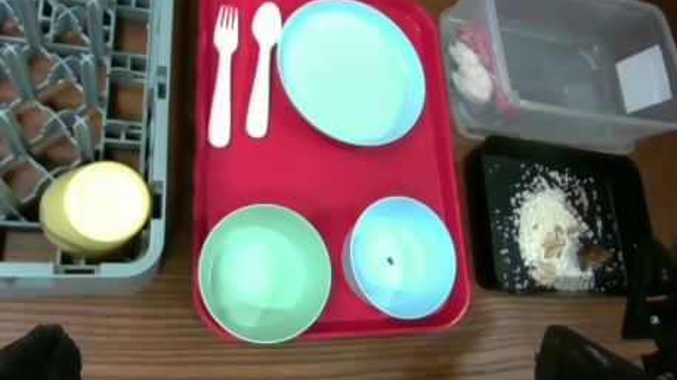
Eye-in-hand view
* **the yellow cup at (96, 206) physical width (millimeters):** 75
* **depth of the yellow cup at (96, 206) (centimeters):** 33
